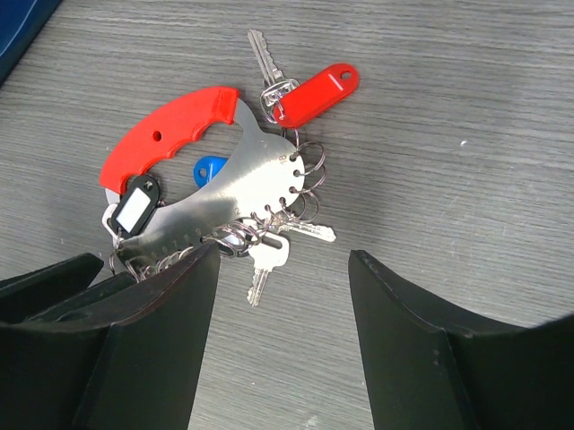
With the silver key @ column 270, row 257 as the reference, the red handle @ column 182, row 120 lies to the left in the picture.
Vertical direction of the silver key from the red handle in the frame: down
